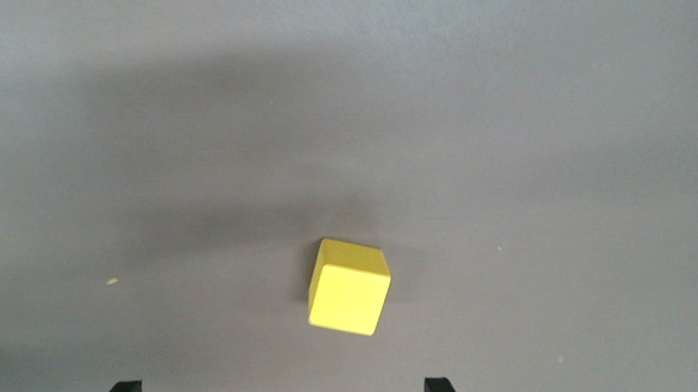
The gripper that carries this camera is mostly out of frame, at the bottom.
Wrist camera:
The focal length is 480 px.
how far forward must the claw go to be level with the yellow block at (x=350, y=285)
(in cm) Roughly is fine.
17 cm
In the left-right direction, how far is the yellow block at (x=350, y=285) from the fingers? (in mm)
Right by 37 mm
